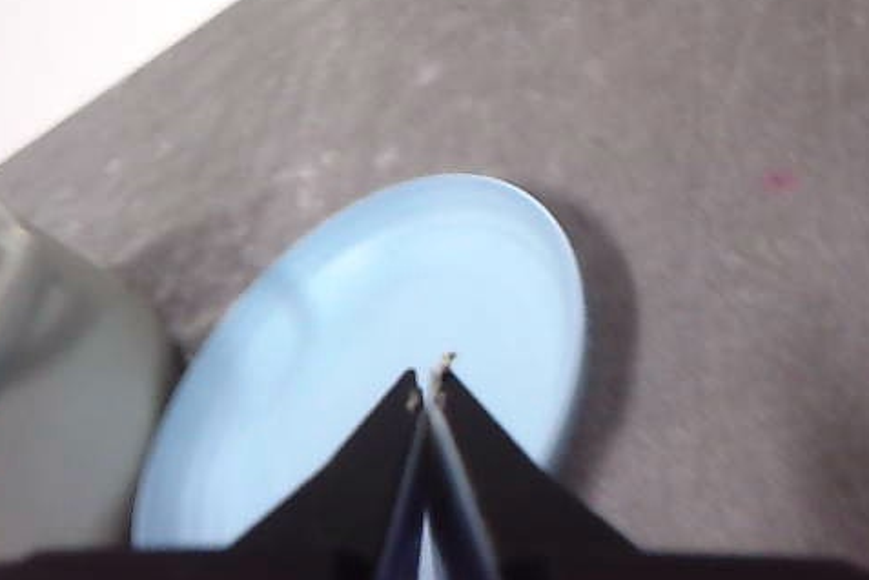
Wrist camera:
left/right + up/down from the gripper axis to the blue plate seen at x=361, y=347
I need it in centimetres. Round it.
Left 3 centimetres, down 10 centimetres.
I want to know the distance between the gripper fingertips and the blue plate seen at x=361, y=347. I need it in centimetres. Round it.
22 centimetres.
